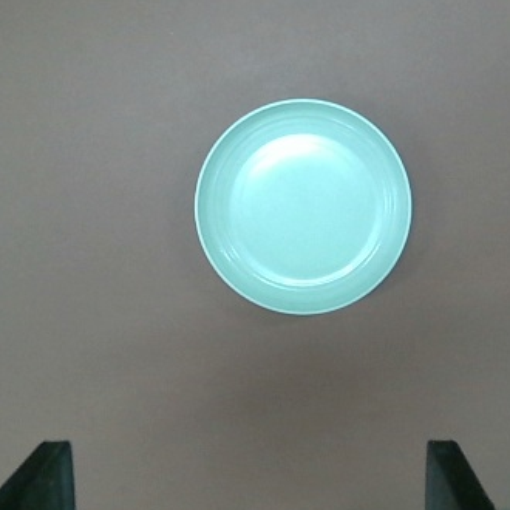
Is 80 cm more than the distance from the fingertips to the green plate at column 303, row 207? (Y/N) Y
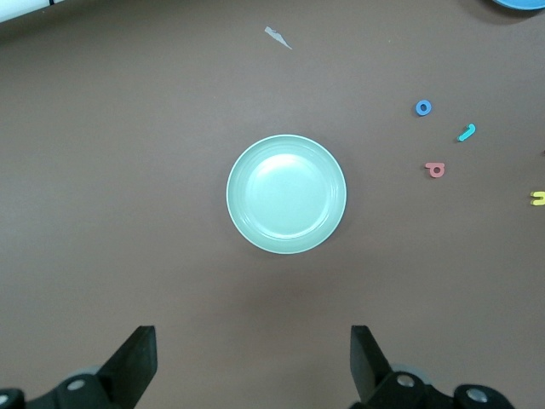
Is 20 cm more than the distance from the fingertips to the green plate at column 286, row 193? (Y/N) N
